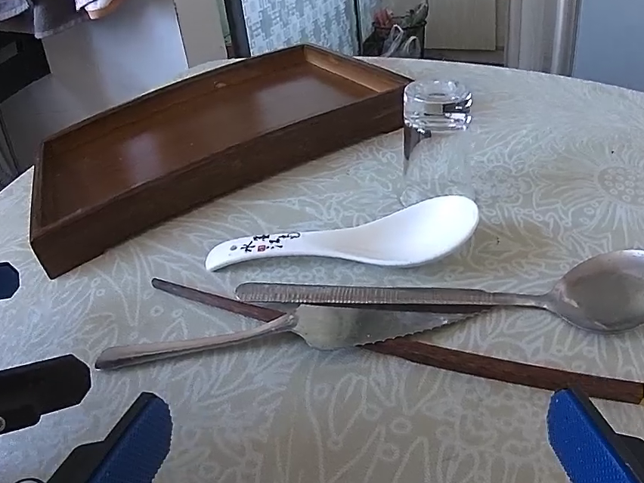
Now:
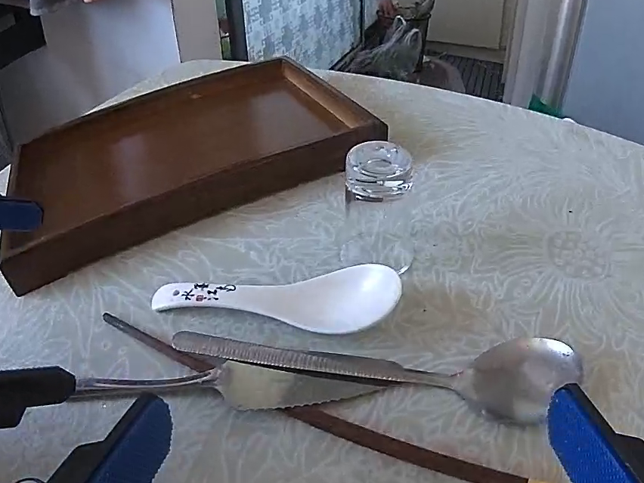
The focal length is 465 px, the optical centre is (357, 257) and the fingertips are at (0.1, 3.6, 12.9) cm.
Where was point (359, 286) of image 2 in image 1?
[432, 217]
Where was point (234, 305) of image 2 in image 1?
[300, 251]
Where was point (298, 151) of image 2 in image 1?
[339, 113]
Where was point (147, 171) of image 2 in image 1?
[181, 148]
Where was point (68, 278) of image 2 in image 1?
[107, 255]
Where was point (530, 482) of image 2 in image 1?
out of view
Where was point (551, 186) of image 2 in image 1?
[589, 132]
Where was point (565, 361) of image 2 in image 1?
out of view
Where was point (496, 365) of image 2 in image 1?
[589, 274]
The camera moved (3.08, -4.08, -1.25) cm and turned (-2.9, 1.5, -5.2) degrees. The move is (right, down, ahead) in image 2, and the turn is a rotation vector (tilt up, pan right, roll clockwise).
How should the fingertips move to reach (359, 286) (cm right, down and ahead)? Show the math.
In image 1: (432, 217)
Lens distortion: small
With the camera's turn undone = (432, 217) rotated by (2.9, -1.5, 5.2) degrees = (424, 200)
Parallax in y = 200 − 286 = -86 px
Pixels from centre = 200 − 257 = -57 px
Depth = (focal length × move down − pixels from centre × move ahead) / parallax = (465 × (-4.08) − (-57) × (-1.25)) / (-86) = (-1897.2 − 71.25) / (-86) = -1968.45 / (-86) = 22.9 cm
Right of the camera = (x − centre x) × depth / focal length = (359 − 357) × 22.9 / 465 = 0.1 cm
Down from the camera = (y − centre y) × depth / focal length = (286 − 257) × 22.9 / 465 = 1.4 cm
From the fingertips = (right, down, depth) − fingertips = (0.1, 1.4, 22.9) − (0.1, 3.6, 12.9) = (0.0, -2.2, 10.0) cm
Between the fingers? no
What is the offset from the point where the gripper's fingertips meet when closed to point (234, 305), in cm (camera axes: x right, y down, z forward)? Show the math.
In image 1: (300, 251)
Lens distortion: small
With the camera's turn undone = (300, 251) rotated by (2.9, -1.5, 5.2) degrees = (289, 222)
Parallax in y = 222 − 305 = -83 px
Pixels from centre = 222 − 257 = -35 px
Depth = (focal length × move down − pixels from centre × move ahead) / parallax = (465 × (-4.08) − (-35) × (-1.25)) / (-83) = (-1897.2 − 43.75) / (-83) = -1940.95 / (-83) = 23.4 cm
Right of the camera = (x − centre x) × depth / focal length = (234 − 357) × 23.4 / 465 = -6.2 cm
Down from the camera = (y − centre y) × depth / focal length = (305 − 257) × 23.4 / 465 = 2.4 cm
From the fingertips = (right, down, depth) − fingertips = (-6.2, 2.4, 23.4) − (0.1, 3.6, 12.9) = (-6.3, -1.2, 10.5) cm
Between the fingers? no
